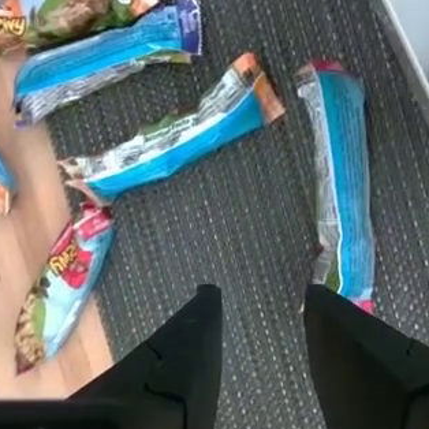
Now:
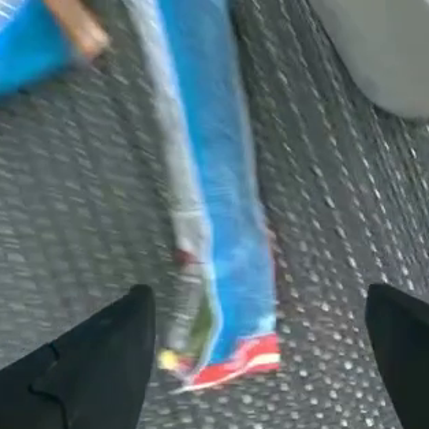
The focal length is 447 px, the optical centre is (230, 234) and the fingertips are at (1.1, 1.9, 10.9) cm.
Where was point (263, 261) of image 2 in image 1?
[369, 255]
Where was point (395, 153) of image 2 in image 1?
out of view
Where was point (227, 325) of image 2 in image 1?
[344, 289]
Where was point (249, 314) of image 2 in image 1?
[357, 285]
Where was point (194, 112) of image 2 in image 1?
[337, 166]
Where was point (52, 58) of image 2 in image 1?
[254, 124]
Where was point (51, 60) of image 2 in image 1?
[254, 126]
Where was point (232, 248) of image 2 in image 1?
[352, 245]
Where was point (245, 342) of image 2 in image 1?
[354, 301]
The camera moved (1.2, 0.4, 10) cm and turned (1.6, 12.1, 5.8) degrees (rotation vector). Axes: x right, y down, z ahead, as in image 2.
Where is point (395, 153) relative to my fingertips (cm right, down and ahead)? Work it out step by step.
Match in image 1: out of view, so can't triangulate
Depth: about 14.1 cm
Right of the camera = (x - centre x) * depth / focal length = (395 - 230) * 14.1 / 447 = 5.2 cm
Down from the camera = (y - centre y) * depth / focal length = (153 - 234) * 14.1 / 447 = -2.6 cm
Offset = (right, down, depth) - fingertips = (5.2, -2.6, 14.1) - (1.1, 1.9, 10.9) = (4.1, -4.5, 3.2) cm
If I closed now, would that point be between the fingertips? no
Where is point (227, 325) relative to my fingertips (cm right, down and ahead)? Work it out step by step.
Match in image 1: (344, 289)
Lens distortion: small
Without the rotation = (344, 289) rotated by (-1.6, -12.1, -5.8) degrees = (253, 293)
Disparity in y = 293 - 325 = -32 px
Pixels from centre = 293 - 234 = 59 px
Depth = (focal length * move down - pixels from centre * move ahead) / disparity = (447 * 0.4 - 59 * 10) / (-32) = (178.8 - 590) / (-32) = -411.2 / (-32) = 12.8 cm
Right of the camera = (x - centre x) * depth / focal length = (227 - 230) * 12.8 / 447 = -0.1 cm
Down from the camera = (y - centre y) * depth / focal length = (325 - 234) * 12.8 / 447 = 2.6 cm
Offset = (right, down, depth) - fingertips = (-0.1, 2.6, 12.8) - (1.1, 1.9, 10.9) = (-1.2, 0.7, 1.9) cm
If I closed now, would that point be between the fingertips? maybe
